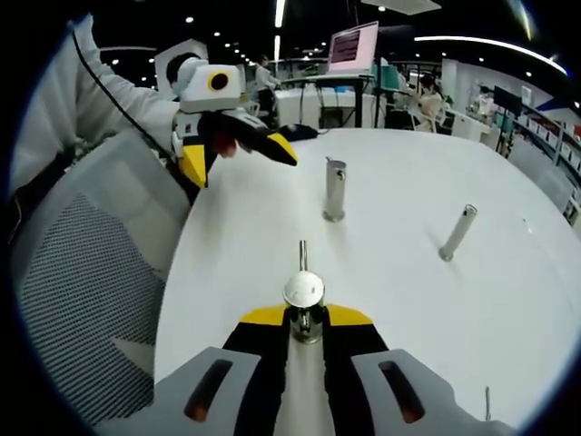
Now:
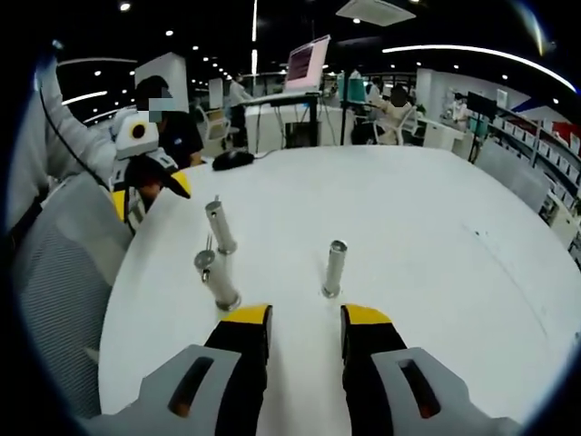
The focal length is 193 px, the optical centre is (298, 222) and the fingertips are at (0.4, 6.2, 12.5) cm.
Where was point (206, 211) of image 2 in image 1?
[330, 169]
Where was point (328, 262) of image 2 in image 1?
[455, 224]
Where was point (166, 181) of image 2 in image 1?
[253, 143]
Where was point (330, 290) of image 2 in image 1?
[447, 253]
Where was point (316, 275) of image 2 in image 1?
[428, 241]
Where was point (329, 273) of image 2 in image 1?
[452, 236]
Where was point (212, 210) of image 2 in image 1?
[339, 168]
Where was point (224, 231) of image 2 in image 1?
[341, 196]
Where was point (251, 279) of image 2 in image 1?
[371, 246]
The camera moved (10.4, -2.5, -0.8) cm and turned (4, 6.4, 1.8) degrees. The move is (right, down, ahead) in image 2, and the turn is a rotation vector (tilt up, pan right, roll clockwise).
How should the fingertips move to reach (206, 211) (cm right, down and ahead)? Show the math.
Same point in image 1: (330, 169)
Lens distortion: too large to triangulate
Depth by eye ≈ 18.7 cm
Right of the camera ≈ -9.8 cm
Down from the camera ≈ -1.2 cm
From the fingertips = (right, down, depth) - fingertips = (-9.8, -1.2, 18.7) - (0.4, 6.2, 12.5) = (-10.2, -7.4, 6.2) cm
Between the fingers? no
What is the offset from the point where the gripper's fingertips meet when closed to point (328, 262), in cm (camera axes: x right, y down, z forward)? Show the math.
Same point in image 1: (455, 224)
Lens distortion: too large to triangulate
Depth by eye ≈ 15.8 cm
Right of the camera = (x - centre x) * depth / focal length = (328 - 298) * 15.8 / 193 = 2.5 cm
Down from the camera = (y - centre y) * depth / focal length = (262 - 222) * 15.8 / 193 = 3.3 cm
From the fingertips = (right, down, depth) - fingertips = (2.5, 3.3, 15.8) - (0.4, 6.2, 12.5) = (2.1, -2.9, 3.3) cm
Between the fingers? no
